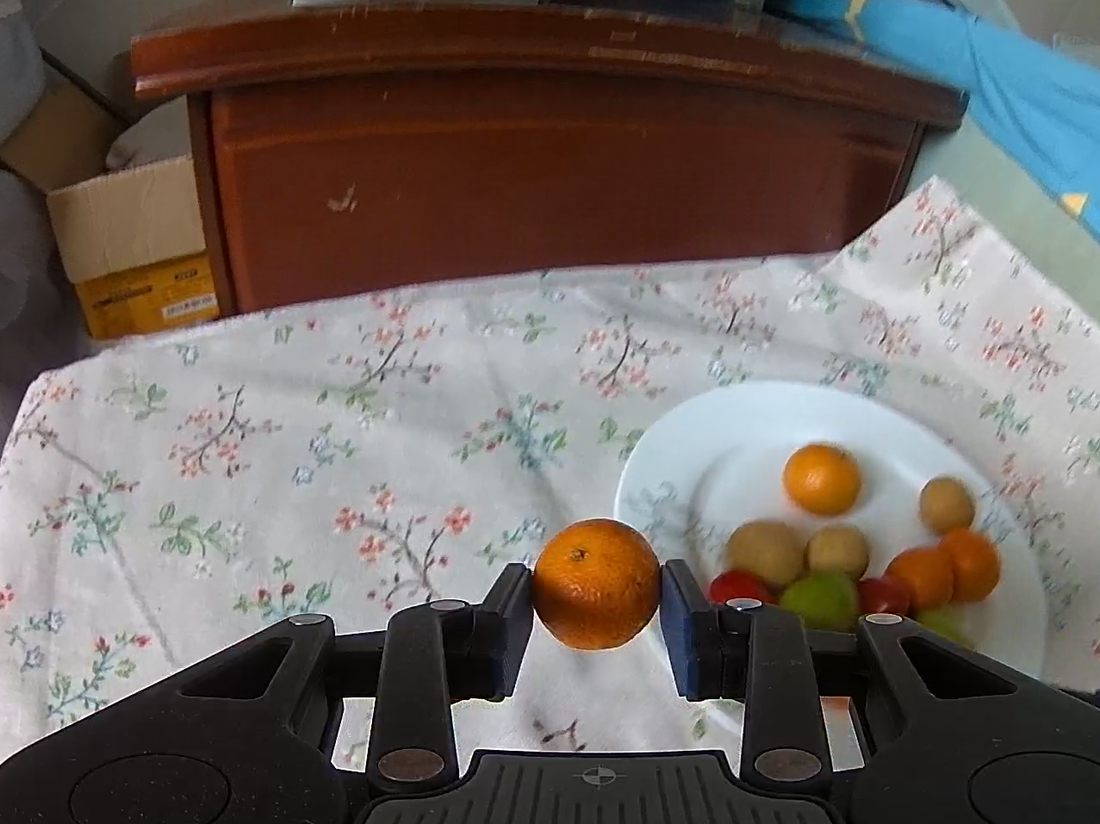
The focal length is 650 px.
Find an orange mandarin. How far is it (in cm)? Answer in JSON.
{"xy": [598, 584], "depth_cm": 14.2}
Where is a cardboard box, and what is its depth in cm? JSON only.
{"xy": [135, 242], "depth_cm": 34.4}
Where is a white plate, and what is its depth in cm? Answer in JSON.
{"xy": [686, 449], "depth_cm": 28.3}
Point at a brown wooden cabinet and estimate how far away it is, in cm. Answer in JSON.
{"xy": [566, 173], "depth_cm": 32.2}
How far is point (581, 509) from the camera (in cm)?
26.3
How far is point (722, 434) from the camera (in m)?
0.295
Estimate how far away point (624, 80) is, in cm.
29.0
